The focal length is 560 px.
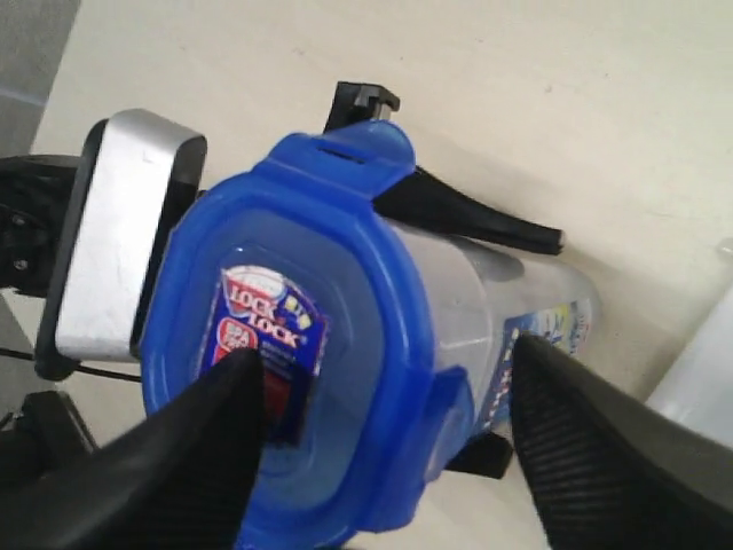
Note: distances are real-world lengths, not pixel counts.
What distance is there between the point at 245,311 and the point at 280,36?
0.298m

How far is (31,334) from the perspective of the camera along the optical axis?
0.552 m

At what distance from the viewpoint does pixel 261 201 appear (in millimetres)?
126

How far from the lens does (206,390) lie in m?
0.094

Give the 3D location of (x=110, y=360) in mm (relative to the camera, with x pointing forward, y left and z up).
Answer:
(172, 77, -33)

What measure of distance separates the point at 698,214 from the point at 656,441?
7.58 inches

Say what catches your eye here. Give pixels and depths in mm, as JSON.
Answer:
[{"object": "lid", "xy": [379, 287], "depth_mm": 107}]

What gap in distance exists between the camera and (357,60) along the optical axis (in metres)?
0.340

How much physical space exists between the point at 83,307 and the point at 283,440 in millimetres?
88

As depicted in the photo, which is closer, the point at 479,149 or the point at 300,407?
the point at 300,407

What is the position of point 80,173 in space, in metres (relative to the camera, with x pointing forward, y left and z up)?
(0.172, 0.086, 0.024)

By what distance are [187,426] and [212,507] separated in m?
0.016

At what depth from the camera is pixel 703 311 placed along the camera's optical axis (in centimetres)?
23.1

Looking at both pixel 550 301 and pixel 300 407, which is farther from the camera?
pixel 550 301

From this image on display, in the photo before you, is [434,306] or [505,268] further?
[505,268]

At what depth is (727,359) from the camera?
0.745 ft

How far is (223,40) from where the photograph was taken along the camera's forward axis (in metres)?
0.410

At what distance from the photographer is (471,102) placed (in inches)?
11.66
